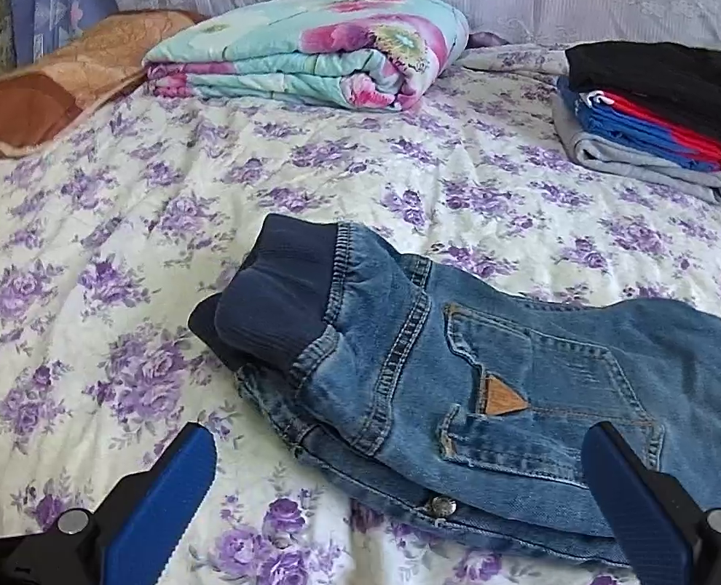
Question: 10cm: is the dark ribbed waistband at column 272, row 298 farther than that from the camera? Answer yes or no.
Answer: Yes

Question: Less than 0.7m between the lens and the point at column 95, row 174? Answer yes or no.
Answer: Yes

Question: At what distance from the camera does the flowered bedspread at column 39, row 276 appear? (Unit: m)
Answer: Maybe 0.268m.

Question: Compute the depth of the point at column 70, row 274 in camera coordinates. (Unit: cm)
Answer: Approximately 27.6cm.

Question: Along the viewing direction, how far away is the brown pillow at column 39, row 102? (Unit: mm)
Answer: It's 475mm away.

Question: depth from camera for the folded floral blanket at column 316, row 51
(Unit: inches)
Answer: The depth is 20.4in.

